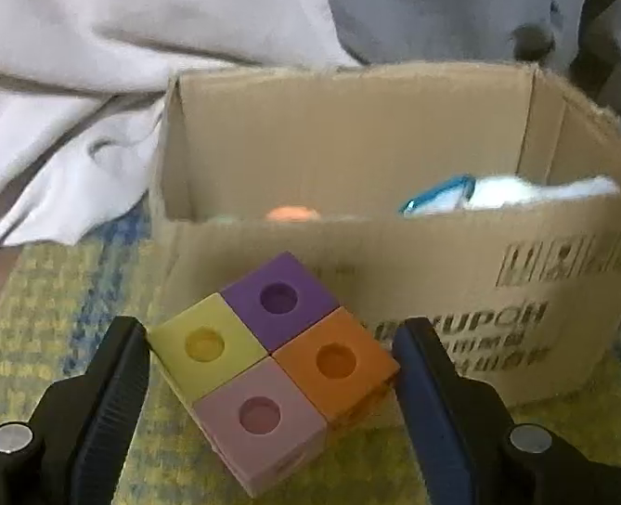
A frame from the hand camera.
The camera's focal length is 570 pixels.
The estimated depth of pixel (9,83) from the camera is 38.7 cm.
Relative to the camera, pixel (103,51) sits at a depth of 41.8 cm.
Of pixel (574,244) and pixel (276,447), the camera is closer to pixel (276,447).
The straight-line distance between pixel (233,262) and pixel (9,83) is 30.0 cm.
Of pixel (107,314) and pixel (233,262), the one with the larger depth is pixel (107,314).
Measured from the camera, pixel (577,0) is 42.2 cm away.
